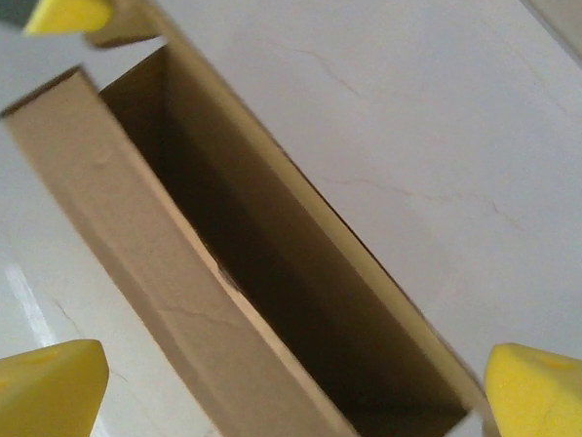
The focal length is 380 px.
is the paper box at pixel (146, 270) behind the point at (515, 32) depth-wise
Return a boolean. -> false
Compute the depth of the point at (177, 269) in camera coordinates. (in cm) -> 18.2 centimeters
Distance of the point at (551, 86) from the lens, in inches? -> 18.3 inches
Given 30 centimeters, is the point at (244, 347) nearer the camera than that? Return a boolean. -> true
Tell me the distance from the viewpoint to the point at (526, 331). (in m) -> 0.367 meters
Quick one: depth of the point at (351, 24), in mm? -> 452 millimeters
